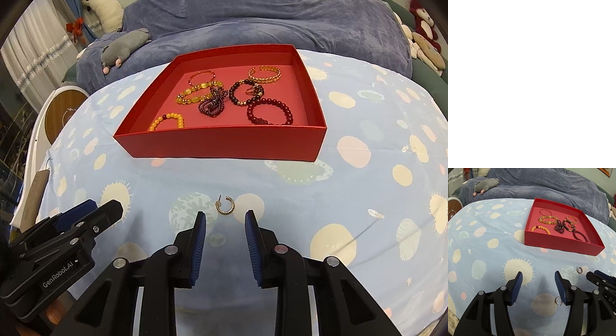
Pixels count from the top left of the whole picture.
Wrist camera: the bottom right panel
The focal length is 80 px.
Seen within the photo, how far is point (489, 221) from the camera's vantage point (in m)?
0.25

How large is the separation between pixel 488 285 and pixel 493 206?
1.193 ft

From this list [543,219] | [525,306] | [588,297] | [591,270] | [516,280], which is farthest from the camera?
[543,219]

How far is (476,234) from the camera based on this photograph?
206mm

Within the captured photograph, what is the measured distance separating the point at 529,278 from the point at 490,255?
10.6 cm

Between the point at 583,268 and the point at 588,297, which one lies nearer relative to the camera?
the point at 588,297

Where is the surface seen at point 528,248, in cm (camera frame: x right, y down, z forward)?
(-0.9, -0.8, 19.6)

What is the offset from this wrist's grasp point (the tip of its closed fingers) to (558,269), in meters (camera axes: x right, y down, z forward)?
(0.051, 0.005, 0.043)

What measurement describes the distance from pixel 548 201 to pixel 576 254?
0.853ft

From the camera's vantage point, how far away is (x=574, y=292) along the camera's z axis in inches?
2.54

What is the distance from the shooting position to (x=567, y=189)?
82.0cm

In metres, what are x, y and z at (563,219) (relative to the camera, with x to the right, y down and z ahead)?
(0.135, -0.139, 0.300)

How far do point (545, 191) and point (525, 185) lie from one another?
1.350 ft

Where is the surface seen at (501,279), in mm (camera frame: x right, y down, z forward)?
(-63, 55, 148)

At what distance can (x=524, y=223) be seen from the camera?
0.25 metres

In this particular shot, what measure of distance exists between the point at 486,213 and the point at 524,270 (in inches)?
11.69

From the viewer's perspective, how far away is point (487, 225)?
234mm

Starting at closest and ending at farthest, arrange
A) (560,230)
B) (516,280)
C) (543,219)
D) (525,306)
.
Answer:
(516,280)
(525,306)
(560,230)
(543,219)

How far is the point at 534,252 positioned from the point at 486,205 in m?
0.39

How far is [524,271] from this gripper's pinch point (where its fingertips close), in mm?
43

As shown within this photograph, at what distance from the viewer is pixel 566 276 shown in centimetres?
16.3

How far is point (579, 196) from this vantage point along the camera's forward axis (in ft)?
2.69

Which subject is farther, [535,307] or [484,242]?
[484,242]

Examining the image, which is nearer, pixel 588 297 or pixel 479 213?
pixel 588 297

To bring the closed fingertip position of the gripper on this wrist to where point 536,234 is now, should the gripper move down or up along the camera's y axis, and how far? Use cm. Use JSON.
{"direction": "up", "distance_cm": 7.2}

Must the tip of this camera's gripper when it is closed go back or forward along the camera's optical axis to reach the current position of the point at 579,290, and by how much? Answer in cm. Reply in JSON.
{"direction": "back", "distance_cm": 6.5}

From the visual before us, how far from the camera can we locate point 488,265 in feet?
0.52
